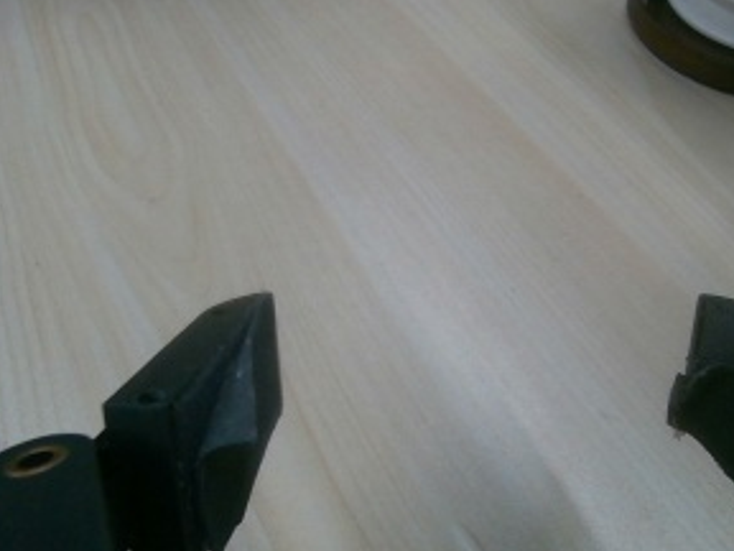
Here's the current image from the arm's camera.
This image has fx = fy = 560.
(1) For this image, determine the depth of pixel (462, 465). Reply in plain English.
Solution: It's roughly 14.1 centimeters from the lens.
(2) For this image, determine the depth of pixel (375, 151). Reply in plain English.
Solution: It's roughly 20.6 centimeters from the lens.
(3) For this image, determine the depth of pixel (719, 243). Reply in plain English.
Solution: It's roughly 17.0 centimeters from the lens.
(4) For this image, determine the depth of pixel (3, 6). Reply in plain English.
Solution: It's roughly 27.0 centimeters from the lens.
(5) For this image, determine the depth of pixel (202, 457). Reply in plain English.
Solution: It's roughly 7.0 centimeters from the lens.
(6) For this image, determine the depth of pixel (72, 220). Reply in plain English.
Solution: It's roughly 19.7 centimeters from the lens.
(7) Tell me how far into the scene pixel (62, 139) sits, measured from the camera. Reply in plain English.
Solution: 21.9 centimeters or so.
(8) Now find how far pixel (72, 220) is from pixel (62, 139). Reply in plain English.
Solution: About 4.2 centimeters, straight-line.
